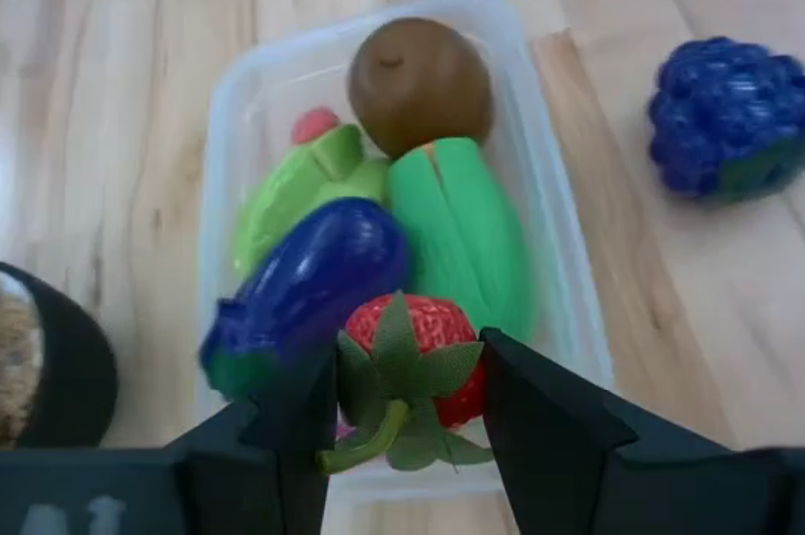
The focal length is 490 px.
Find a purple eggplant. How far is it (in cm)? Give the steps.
Location: (336, 263)
Edge pixels: (203, 367), (393, 222)
Span in pixels = sqrt((393 - 203)^2 + (367 - 222)^2) = 239 px
Actual span: about 7.1 cm
Depth = focal length * actual span / span in pixels = 490 * 7.1 / 239 = 14.6 cm
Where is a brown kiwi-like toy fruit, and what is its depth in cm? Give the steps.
Location: (421, 98)
Edge pixels: (350, 98), (486, 70)
Span in pixels = sqrt((486 - 350)^2 + (98 - 70)^2) = 139 px
Actual span: about 4.9 cm
Depth = focal length * actual span / span in pixels = 490 * 4.9 / 139 = 17.3 cm
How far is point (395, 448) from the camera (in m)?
0.10
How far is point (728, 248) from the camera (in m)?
0.17
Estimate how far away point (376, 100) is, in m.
0.17
